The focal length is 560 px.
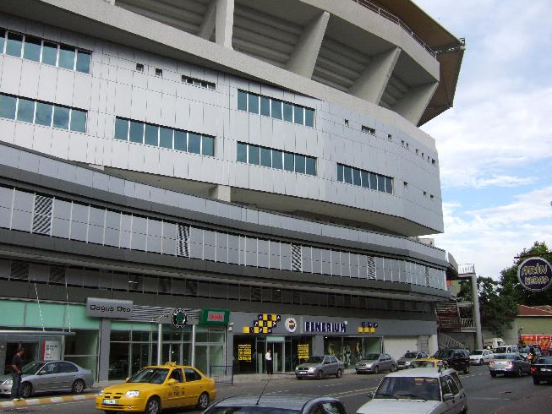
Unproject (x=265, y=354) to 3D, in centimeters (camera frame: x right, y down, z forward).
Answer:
(-78, 1047, 3988)

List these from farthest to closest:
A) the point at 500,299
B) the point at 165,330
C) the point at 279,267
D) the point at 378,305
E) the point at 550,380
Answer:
the point at 500,299 > the point at 378,305 > the point at 279,267 > the point at 165,330 > the point at 550,380

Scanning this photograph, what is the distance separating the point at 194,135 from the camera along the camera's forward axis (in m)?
38.8

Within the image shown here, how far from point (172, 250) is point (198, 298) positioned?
13.1 feet

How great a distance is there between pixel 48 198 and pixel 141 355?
10492 millimetres

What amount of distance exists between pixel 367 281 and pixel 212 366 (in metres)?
16.2

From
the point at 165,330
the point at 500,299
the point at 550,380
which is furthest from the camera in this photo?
the point at 500,299

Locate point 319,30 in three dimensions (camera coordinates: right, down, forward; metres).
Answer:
(3.48, -13.96, 44.49)

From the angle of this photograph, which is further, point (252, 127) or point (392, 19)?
point (392, 19)

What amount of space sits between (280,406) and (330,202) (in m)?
38.3

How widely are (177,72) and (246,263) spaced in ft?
46.1

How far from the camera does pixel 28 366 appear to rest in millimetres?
21699

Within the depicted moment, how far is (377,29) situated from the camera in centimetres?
4761

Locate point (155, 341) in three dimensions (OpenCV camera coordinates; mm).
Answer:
(-7172, 8001, 33355)

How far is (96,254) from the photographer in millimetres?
29962

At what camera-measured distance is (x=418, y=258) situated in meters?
53.2

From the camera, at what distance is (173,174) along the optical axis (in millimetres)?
37160

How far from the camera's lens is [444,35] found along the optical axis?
183ft

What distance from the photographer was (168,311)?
34072 mm

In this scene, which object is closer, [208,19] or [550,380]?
[550,380]

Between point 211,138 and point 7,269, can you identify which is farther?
point 211,138

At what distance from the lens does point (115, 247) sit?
3109 cm

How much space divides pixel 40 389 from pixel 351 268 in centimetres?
2908
